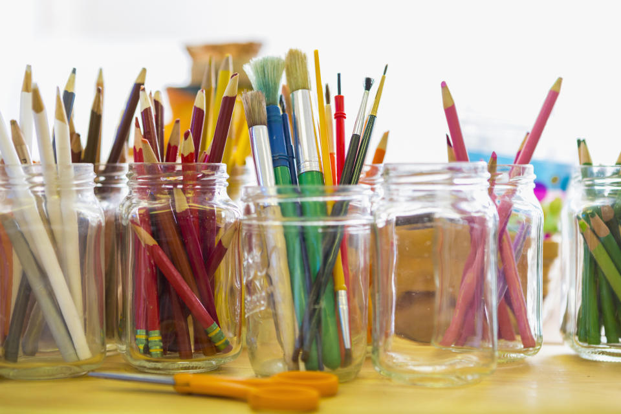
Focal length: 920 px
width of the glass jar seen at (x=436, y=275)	3 inches
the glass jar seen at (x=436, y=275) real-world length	5 inches
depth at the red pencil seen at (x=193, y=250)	22 inches
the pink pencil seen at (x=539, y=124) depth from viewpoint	23 inches
